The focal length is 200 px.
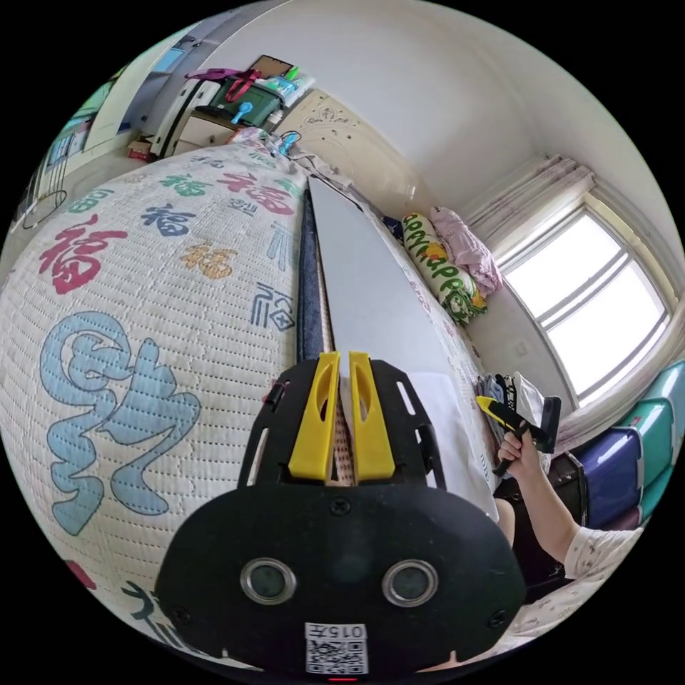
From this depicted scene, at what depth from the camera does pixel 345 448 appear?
0.271 meters

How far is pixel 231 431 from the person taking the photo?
7.77 inches

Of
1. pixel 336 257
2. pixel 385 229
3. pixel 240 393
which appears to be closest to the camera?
pixel 240 393

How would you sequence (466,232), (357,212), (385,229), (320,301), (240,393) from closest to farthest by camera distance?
(240,393) < (320,301) < (357,212) < (466,232) < (385,229)

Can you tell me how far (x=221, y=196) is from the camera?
0.388m

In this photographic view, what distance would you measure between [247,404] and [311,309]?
8.50 inches

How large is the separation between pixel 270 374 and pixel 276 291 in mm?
165

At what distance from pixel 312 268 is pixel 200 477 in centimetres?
45.3

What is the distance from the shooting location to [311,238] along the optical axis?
54.6 cm

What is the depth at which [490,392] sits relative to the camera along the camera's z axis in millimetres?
961

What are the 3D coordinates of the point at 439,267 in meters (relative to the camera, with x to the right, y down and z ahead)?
(0.922, -0.803, 1.737)

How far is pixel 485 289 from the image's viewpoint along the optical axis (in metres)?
1.863

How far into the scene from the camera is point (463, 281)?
64.59 inches

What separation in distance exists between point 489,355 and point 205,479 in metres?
2.519

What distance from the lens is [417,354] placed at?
590mm

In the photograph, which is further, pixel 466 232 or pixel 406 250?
pixel 406 250

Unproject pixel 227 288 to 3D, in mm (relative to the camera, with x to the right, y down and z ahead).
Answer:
(-187, -98, 279)

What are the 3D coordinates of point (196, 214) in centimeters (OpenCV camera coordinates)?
(-31.7, -29.1, 29.9)

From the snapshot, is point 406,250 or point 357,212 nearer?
point 357,212

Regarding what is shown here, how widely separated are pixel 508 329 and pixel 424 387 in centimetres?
208.7

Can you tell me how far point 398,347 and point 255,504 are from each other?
0.515 meters

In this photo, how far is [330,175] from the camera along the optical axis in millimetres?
1587
